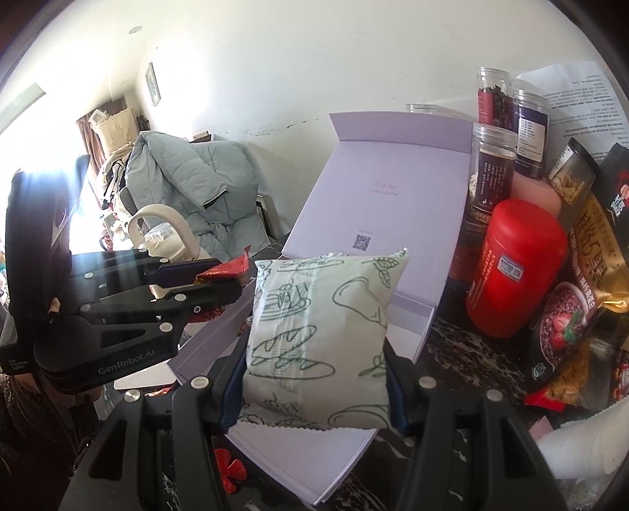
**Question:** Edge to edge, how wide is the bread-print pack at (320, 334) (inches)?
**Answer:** 2.0

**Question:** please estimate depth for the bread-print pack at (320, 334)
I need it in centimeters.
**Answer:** 8.3

